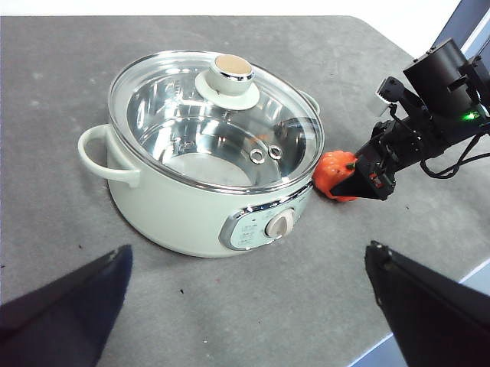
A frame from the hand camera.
Operator: Should a rope on the orange pumpkin at (335, 166) be pulled rightwards to centre it in the frame?
Robot: no
Operator: Suppose the planner flips the frame vertically. Which side, left or right, holds the orange pumpkin at (335, 166)?
Robot: right
